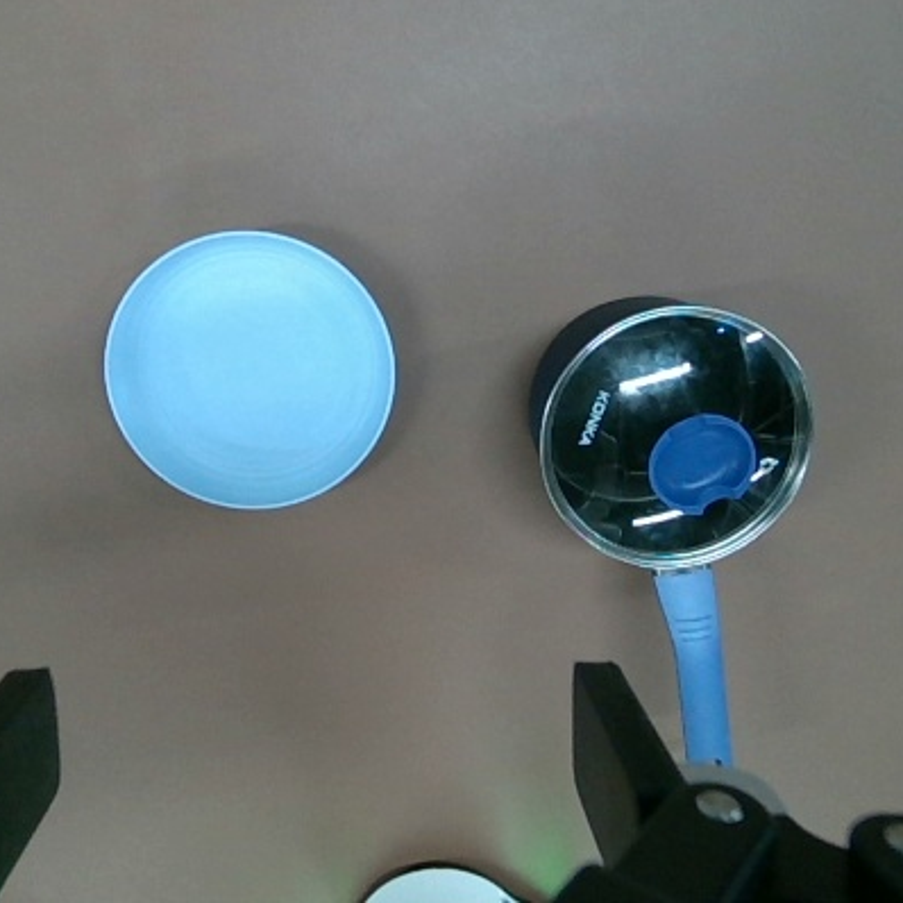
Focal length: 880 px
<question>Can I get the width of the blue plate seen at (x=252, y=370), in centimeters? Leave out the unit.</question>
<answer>20.0</answer>
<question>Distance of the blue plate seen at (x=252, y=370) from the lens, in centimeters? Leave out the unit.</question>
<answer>62.6</answer>
